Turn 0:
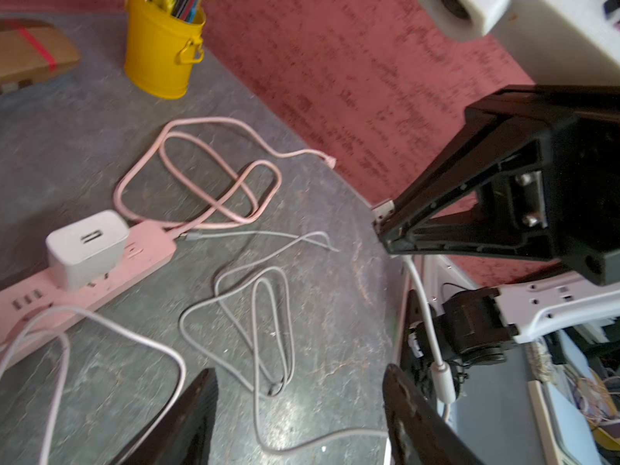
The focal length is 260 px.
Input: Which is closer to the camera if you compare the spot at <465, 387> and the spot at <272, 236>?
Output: spot at <272, 236>
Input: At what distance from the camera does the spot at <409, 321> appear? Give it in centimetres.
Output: 47
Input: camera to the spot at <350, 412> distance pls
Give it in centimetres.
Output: 33
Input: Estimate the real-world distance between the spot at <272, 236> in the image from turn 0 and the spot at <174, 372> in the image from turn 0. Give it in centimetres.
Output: 21
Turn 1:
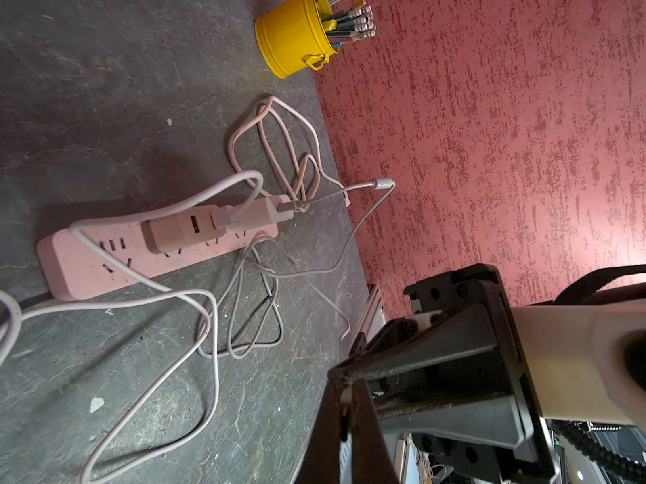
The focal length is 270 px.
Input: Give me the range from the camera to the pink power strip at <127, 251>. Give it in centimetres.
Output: 21
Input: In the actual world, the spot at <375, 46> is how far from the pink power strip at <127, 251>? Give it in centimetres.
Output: 70
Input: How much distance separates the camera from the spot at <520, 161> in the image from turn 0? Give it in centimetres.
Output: 11
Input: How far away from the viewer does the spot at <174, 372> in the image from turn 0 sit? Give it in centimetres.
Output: 25
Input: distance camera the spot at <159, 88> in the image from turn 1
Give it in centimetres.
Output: 29
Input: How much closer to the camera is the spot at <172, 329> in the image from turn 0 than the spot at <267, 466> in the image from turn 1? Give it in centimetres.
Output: 7
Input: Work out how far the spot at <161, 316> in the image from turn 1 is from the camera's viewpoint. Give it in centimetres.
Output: 26
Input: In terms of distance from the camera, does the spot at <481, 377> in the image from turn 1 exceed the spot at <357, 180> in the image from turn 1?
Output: no
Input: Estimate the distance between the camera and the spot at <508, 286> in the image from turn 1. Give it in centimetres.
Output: 70
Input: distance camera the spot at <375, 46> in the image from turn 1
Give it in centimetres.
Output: 66
